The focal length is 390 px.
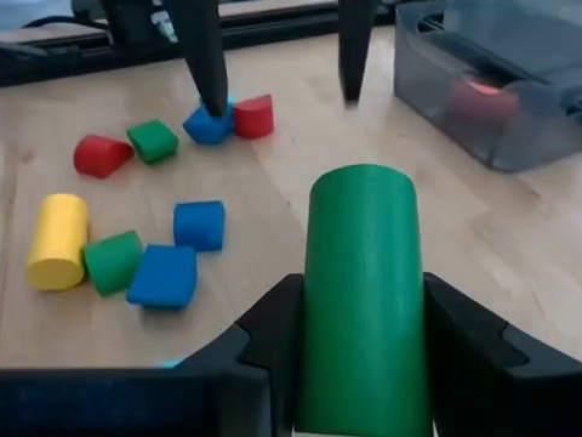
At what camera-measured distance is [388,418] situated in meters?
0.073

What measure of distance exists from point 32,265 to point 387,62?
428mm

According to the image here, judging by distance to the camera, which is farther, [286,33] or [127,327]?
[286,33]

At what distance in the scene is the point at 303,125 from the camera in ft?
1.253

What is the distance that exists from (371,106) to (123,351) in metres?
0.319

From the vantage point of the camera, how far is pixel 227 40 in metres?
0.511

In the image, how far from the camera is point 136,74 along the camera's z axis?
18.54 inches

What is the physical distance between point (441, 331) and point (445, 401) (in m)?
0.014

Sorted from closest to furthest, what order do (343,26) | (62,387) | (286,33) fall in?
(62,387), (343,26), (286,33)

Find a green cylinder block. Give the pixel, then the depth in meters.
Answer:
(364, 243), 0.089 meters

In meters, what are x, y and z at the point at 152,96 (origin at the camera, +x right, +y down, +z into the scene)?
(-0.147, -0.130, 0.431)

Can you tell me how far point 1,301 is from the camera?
0.814 feet

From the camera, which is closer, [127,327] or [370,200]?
[370,200]

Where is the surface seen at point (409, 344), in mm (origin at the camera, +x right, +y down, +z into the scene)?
(25, 26, 80)

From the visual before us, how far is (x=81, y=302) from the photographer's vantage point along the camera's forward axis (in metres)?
0.245

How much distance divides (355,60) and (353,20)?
0.010 metres

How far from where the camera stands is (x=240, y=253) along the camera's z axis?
0.879 ft

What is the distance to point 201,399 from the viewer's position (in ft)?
0.124
